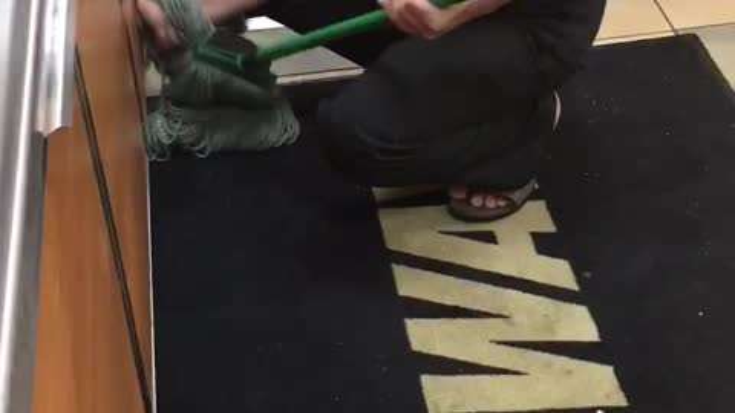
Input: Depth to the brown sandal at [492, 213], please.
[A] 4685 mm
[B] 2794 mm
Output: B
